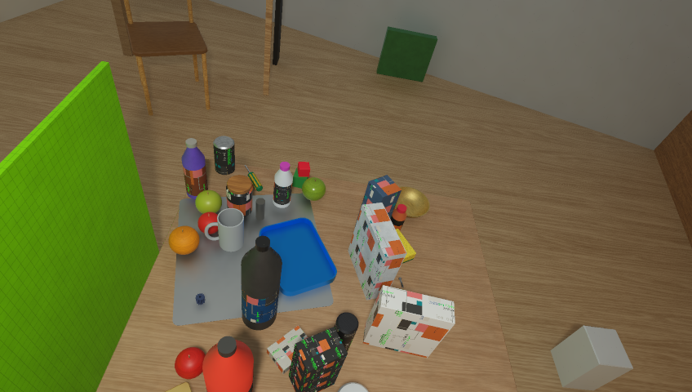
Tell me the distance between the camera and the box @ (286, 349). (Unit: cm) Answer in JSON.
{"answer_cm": 95.1}
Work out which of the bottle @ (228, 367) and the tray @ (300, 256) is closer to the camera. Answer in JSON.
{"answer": "bottle"}
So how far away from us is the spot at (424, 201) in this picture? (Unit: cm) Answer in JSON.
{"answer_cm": 139.3}
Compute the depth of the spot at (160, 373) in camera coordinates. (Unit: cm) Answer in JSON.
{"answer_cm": 89.0}
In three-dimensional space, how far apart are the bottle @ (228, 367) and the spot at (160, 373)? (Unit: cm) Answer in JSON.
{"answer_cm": 33.3}
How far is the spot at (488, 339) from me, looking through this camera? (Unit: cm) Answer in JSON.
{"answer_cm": 109.6}
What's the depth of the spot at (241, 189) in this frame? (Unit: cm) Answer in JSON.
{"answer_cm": 115.5}
